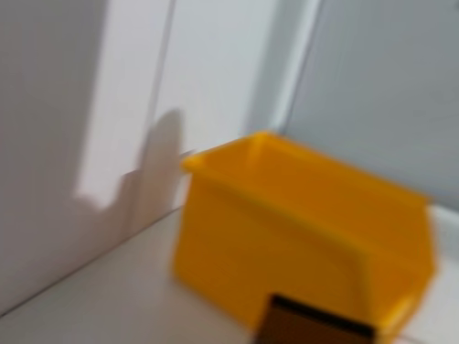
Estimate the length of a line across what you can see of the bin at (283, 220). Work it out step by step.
True size ≈ 22.4 cm
Opposite edges: (182, 223), (432, 248)
Size in the image = sqrt((432 - 182)^2 + (248 - 223)^2) = 251 px
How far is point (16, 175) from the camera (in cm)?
39.2
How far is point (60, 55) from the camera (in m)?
0.392
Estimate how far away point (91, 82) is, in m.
0.430
